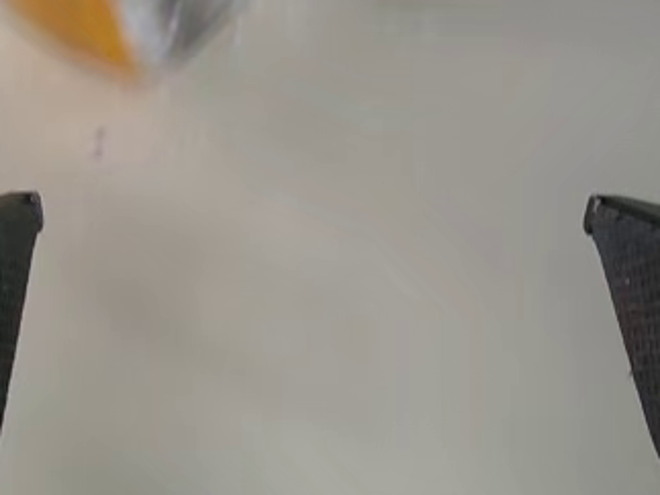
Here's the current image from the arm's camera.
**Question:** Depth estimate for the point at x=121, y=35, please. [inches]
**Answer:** Approx. 11.4 in

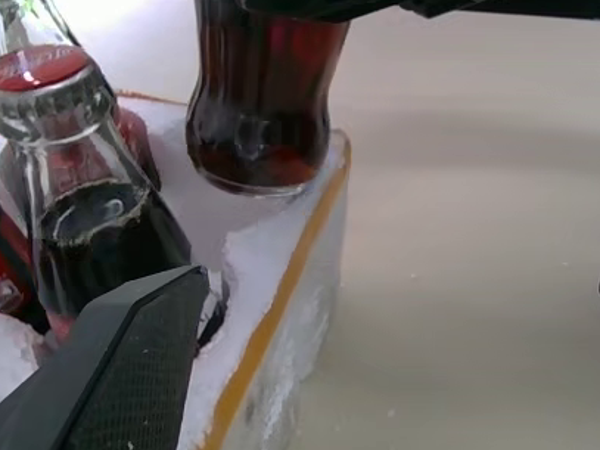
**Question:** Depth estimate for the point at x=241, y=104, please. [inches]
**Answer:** Approx. 8.2 in

